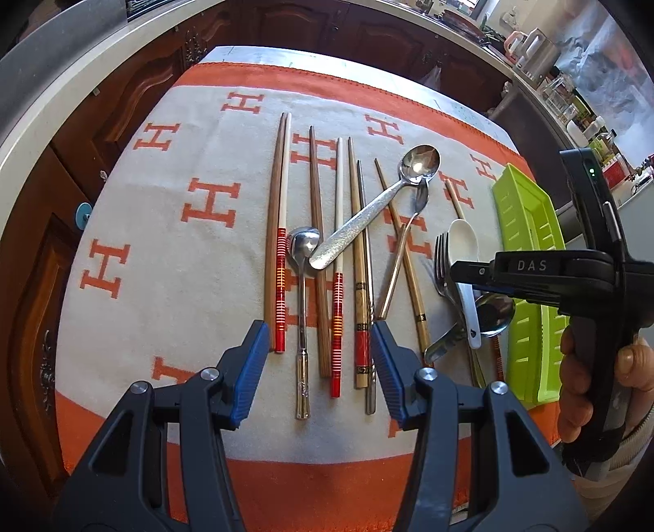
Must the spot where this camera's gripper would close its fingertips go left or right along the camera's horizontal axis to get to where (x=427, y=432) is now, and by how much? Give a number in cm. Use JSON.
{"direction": "right", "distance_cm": 2.9}

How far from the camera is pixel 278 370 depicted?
6.02 inches

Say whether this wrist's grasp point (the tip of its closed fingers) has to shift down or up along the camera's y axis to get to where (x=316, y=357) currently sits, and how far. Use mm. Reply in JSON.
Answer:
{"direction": "down", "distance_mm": 33}

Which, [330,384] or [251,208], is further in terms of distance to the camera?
[251,208]

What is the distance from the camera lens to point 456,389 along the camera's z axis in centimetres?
6.6

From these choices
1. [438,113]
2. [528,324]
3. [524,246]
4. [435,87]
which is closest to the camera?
[528,324]

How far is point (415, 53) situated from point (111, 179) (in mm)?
1009

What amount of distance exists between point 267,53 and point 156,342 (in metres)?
0.443

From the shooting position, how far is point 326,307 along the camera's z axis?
17.4 centimetres

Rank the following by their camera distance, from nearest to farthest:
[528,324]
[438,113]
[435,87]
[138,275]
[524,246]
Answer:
[138,275], [528,324], [524,246], [438,113], [435,87]

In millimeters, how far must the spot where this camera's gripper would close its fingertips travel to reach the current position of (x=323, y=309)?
43

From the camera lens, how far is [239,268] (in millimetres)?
174

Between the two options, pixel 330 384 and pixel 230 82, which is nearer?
pixel 330 384

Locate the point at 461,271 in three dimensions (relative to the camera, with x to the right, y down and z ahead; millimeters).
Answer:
(115, 11, 183)

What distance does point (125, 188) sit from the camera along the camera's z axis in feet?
0.572

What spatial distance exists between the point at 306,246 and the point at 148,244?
0.124 meters

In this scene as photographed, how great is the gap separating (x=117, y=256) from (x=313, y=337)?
0.545 feet

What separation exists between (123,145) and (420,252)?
0.432 meters

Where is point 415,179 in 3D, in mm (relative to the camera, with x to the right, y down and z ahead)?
(98, -81, 239)

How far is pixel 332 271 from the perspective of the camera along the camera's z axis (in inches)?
7.44

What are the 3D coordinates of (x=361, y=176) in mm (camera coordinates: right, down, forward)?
(39, -77, 230)

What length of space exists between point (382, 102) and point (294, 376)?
35.3 cm

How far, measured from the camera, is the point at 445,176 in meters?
0.269

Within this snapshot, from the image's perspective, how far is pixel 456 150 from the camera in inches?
11.90

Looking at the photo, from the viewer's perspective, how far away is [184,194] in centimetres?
18.6

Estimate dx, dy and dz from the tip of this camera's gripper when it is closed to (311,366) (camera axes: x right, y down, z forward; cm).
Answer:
(-0.6, 3.8, 2.8)
